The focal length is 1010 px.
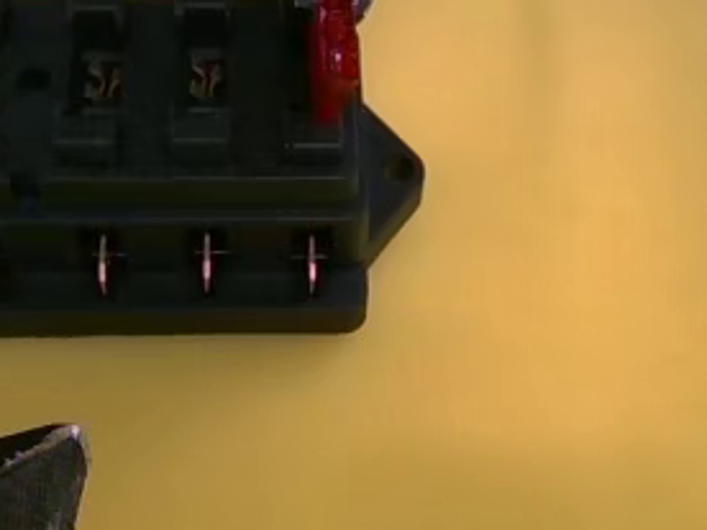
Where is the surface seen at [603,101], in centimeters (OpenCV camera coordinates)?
(4.6, -3.0, 19.2)

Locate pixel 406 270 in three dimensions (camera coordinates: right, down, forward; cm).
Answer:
(0.9, 0.1, 16.9)

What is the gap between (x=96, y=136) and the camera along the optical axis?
138mm

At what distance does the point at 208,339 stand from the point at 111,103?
38 millimetres

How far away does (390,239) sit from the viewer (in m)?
0.172

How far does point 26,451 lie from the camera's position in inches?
3.37

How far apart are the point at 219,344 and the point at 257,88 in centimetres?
3.9

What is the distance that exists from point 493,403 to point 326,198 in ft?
0.134

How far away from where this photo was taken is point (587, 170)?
182 mm

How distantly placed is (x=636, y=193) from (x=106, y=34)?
3.64 inches

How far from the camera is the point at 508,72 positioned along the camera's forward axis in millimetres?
195

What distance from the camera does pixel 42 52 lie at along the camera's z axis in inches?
5.96

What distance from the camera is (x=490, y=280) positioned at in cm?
16.8

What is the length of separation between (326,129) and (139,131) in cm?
2.6

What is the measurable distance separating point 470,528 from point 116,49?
0.283 ft

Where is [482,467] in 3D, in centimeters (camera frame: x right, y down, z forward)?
(1.9, 3.0, 14.7)

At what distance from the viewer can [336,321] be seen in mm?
155

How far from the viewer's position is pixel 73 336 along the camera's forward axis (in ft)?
0.510
